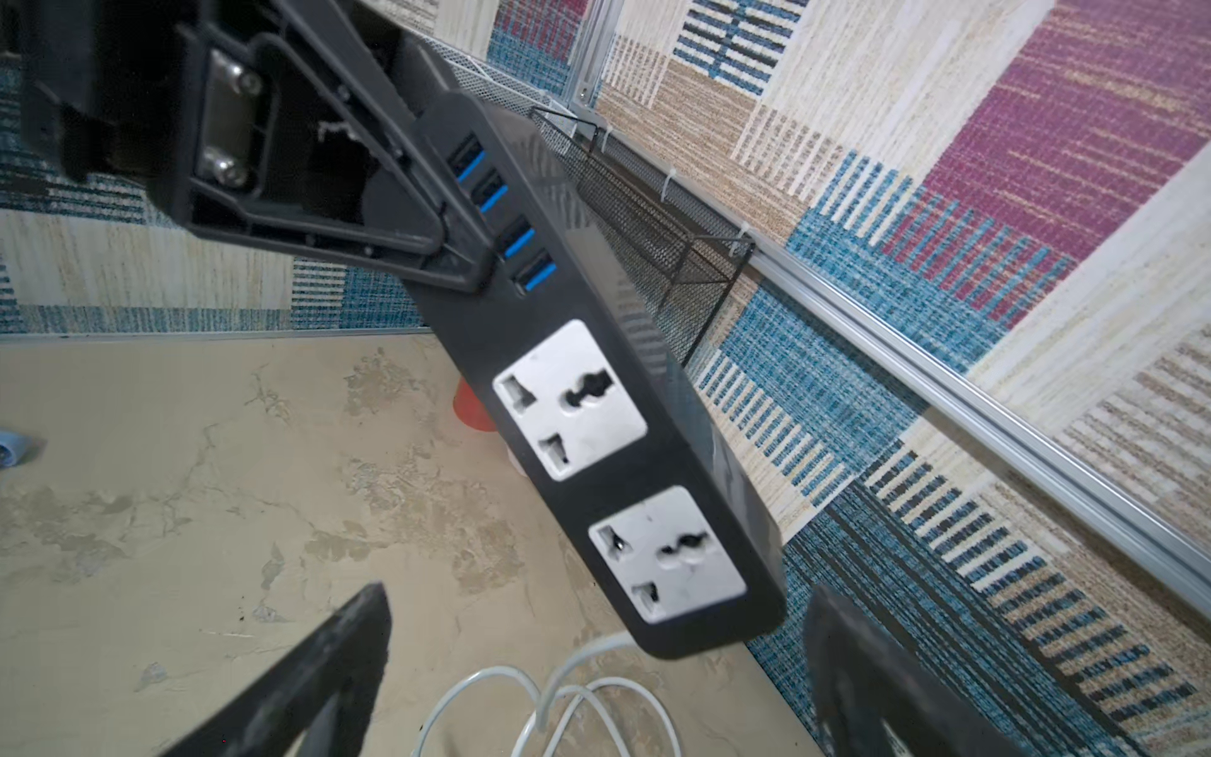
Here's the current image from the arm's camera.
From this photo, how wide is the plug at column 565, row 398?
Approximately 3.2 cm
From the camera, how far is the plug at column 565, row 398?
Approximately 12.2 cm
